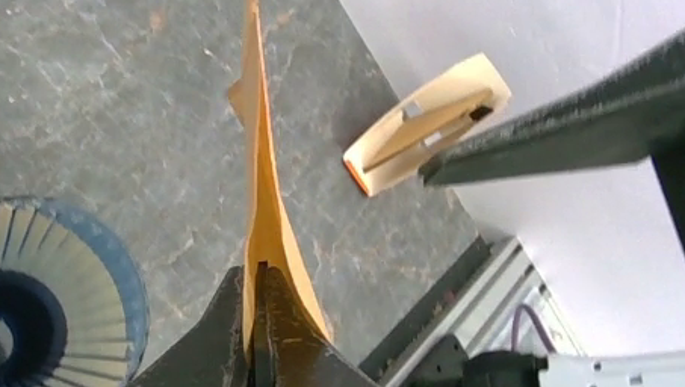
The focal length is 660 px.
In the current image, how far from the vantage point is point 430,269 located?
2.386 feet

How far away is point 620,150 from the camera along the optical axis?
7.11 inches

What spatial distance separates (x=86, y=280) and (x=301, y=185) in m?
0.366

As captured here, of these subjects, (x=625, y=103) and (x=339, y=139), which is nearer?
(x=625, y=103)

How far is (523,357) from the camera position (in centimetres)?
53.7

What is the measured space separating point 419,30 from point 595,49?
0.201 meters

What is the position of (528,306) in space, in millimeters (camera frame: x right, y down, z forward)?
(222, 137, 825)

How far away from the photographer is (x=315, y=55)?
2.371 feet

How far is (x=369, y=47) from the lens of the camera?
2.616 ft

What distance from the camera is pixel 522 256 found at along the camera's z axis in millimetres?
855

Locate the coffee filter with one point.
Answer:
(262, 160)

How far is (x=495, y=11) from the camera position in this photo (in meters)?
0.756

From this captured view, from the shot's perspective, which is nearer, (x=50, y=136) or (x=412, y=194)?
(x=50, y=136)

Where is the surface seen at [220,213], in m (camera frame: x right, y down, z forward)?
(-0.107, 0.018, 0.559)

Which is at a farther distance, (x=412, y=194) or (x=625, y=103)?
(x=412, y=194)

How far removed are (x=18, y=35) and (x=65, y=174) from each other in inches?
4.68

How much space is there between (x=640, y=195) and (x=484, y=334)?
0.750 ft

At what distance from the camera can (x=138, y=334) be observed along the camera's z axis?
0.904 ft
